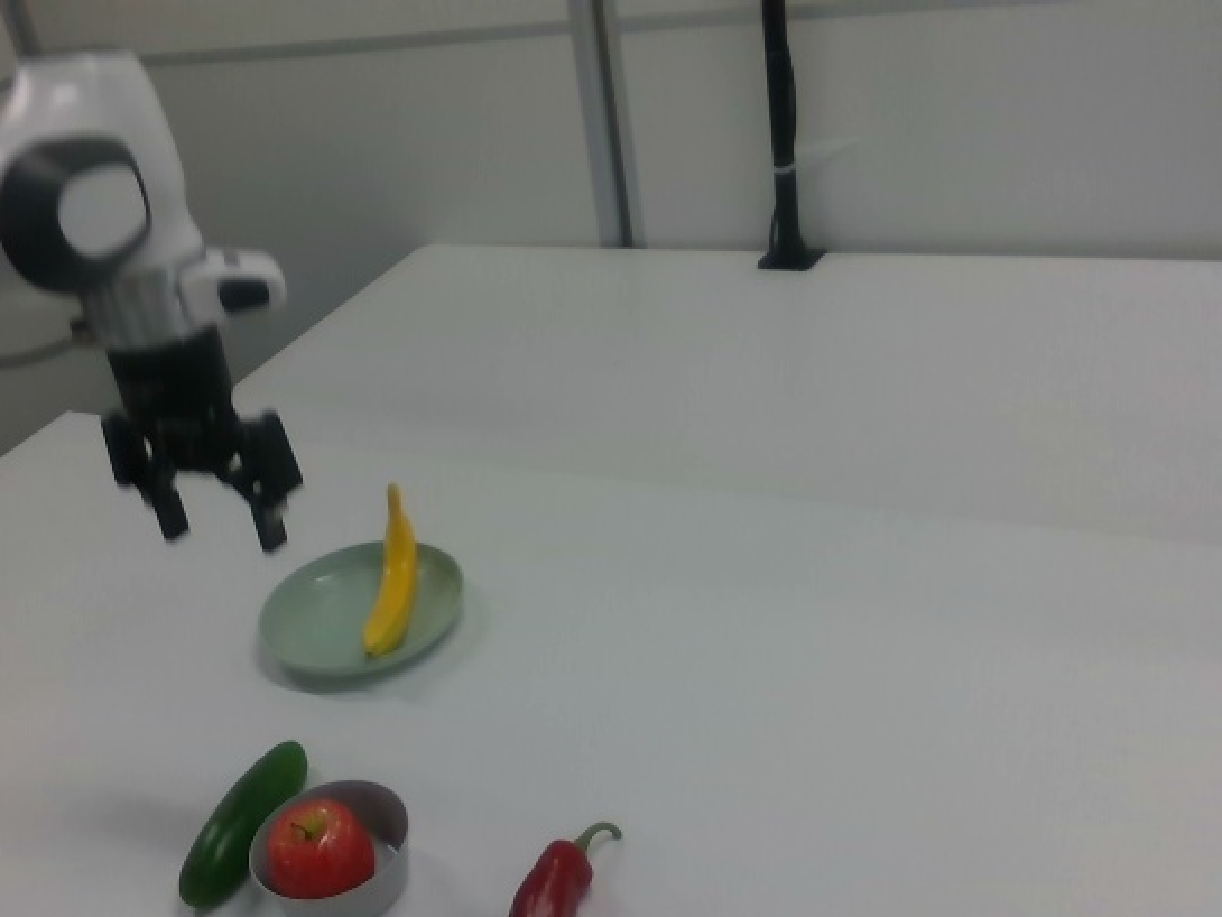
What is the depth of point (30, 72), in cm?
79.8
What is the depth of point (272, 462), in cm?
92.0
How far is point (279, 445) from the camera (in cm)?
92.6
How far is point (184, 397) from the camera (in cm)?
90.1
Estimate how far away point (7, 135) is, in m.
0.77
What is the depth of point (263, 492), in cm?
93.7
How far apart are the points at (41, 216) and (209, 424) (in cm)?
20.7
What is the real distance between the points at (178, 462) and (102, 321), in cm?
12.4
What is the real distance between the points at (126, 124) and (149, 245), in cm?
7.3
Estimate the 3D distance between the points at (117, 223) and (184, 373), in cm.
12.8
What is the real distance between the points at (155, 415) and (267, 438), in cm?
7.5
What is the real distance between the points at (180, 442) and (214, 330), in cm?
8.4
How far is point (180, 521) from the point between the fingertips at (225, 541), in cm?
4.4
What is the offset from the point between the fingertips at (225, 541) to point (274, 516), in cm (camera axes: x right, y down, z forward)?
4.3, -1.7, -4.3
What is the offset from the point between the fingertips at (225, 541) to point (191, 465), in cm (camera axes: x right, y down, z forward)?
-1.5, -5.3, -4.2
